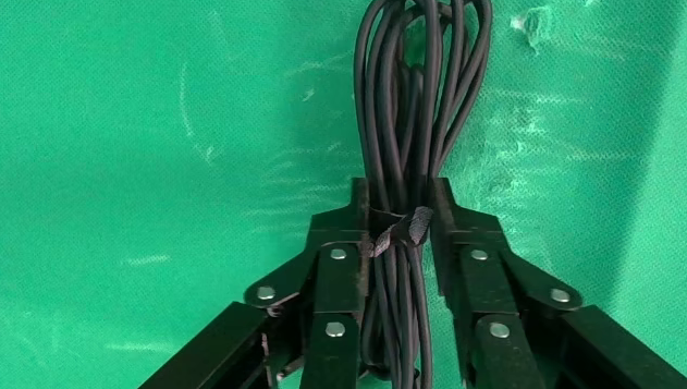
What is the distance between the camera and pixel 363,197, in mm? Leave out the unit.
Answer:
152
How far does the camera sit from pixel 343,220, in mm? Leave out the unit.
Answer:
142
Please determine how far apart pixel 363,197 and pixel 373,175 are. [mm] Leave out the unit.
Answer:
13
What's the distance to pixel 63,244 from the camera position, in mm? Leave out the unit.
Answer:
212
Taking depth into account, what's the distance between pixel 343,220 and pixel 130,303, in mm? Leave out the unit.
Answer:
124
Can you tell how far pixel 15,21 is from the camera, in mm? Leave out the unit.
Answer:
192
